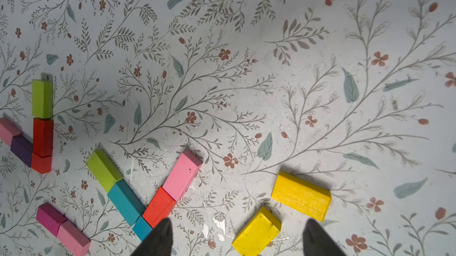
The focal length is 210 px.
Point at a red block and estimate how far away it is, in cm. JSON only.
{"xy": [42, 125], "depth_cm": 36.1}
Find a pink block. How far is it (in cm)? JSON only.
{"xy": [188, 164], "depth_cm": 27.2}
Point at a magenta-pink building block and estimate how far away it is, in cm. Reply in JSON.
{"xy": [5, 128], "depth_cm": 39.5}
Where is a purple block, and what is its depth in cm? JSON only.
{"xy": [21, 147], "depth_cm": 38.4}
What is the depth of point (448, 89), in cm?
19.2
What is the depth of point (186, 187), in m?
0.281
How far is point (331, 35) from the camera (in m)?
0.220
